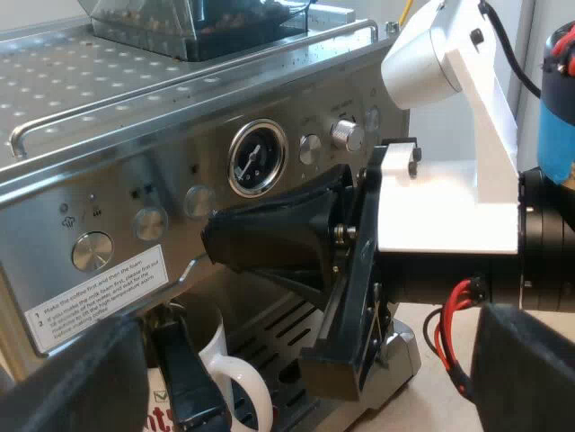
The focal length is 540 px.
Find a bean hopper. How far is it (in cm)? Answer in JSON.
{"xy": [193, 23], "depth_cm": 31.8}
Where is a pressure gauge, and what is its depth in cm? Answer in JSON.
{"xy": [257, 158], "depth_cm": 30.7}
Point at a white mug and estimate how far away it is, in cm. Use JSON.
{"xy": [236, 378], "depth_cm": 36.2}
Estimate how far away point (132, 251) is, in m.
0.26
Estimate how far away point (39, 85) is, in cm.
30.1
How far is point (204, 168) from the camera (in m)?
0.28
